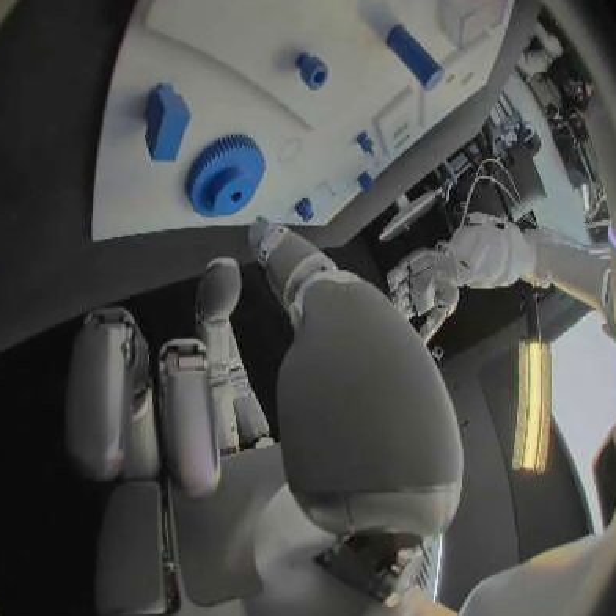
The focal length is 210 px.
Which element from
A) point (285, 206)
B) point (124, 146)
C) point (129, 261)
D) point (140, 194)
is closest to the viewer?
point (124, 146)

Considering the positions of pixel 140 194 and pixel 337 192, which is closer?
pixel 140 194

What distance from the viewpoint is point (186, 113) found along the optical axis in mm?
64

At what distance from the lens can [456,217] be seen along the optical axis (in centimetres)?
187.0

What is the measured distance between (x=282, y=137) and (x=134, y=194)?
4.45 inches

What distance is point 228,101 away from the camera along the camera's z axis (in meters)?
0.095

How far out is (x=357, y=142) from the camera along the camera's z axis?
223mm

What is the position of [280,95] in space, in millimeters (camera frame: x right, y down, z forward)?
(-13, -107, 109)

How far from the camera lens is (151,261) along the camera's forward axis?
0.170 m

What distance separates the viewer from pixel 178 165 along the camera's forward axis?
0.354ft

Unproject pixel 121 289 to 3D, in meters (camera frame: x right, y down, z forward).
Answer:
(-0.188, -0.018, 0.163)

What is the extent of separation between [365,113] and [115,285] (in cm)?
28.2

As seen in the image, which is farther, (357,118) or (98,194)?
(357,118)

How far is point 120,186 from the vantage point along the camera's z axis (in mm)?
86

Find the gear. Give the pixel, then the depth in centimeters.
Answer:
(225, 175), 12.2 centimeters

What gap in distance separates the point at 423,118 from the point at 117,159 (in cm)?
35.3

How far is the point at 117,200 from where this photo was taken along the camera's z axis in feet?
0.297

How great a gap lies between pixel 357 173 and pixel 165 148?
0.296 m
